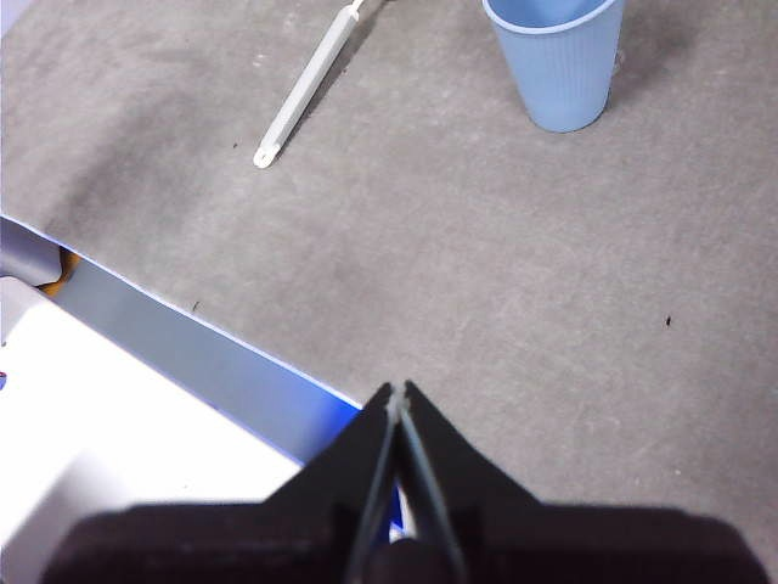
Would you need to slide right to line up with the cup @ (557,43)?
Yes

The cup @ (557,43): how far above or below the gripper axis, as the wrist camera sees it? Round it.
Up by 0.09 m

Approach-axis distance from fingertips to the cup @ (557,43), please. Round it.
About 0.22 m

